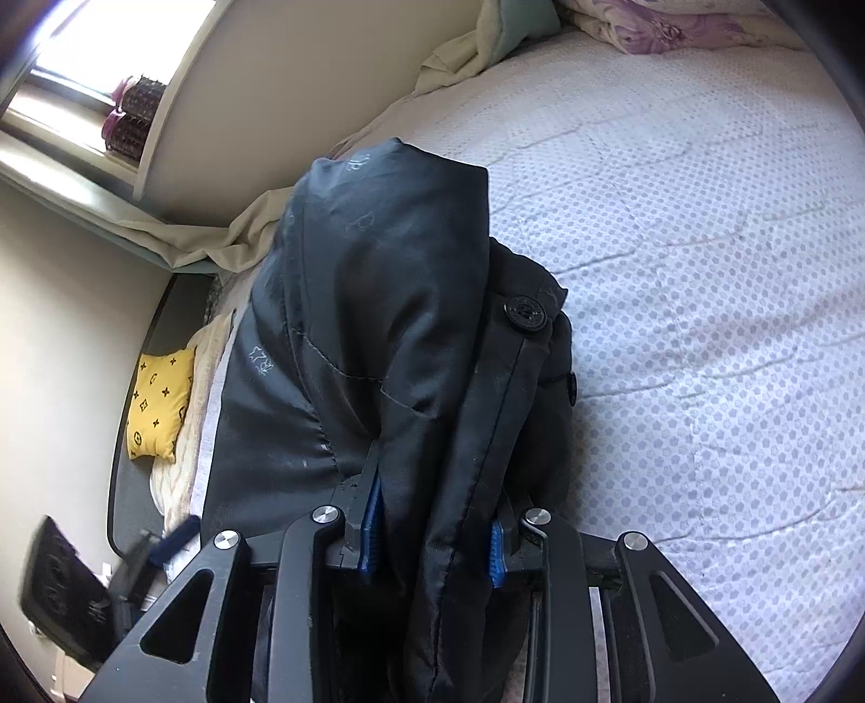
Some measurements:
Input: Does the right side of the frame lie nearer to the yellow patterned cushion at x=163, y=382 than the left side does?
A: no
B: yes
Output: A
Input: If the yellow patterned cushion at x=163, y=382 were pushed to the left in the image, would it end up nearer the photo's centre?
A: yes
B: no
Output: B
